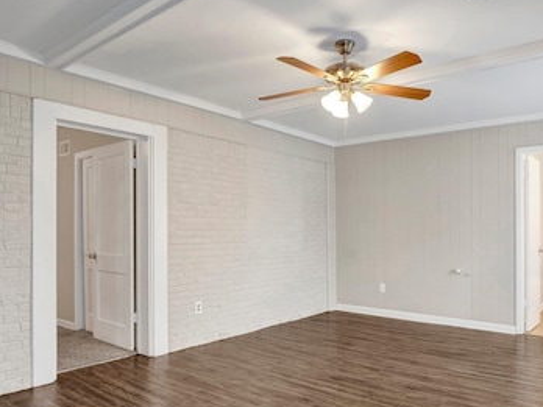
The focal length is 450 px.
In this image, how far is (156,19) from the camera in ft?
10.2

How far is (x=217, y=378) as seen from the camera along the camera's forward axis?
12.3 ft

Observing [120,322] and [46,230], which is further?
[120,322]

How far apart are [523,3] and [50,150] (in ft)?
11.7

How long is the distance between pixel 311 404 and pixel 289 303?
2954mm

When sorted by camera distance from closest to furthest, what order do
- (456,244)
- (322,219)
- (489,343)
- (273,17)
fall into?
1. (273,17)
2. (489,343)
3. (456,244)
4. (322,219)

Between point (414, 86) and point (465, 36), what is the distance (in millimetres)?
946

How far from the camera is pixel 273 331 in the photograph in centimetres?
548

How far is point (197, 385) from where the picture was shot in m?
3.57

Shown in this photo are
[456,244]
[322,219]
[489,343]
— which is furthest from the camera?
[322,219]

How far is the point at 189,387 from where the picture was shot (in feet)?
11.6

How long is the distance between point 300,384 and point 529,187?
12.3 feet

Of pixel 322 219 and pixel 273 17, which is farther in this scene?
pixel 322 219

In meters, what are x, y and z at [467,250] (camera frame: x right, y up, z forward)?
(2.49, -0.60, 5.58)

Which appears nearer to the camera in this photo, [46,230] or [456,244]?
[46,230]

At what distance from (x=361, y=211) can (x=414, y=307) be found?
5.21ft

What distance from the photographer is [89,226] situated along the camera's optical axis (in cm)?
566

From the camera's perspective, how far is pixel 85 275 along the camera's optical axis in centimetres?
575

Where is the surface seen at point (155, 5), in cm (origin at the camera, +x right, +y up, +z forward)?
(-67, 114, 280)

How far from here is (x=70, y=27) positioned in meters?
3.28

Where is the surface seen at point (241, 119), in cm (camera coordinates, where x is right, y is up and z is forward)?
(-34, 97, 545)

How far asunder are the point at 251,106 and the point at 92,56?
5.90ft

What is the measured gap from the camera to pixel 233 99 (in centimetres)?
485
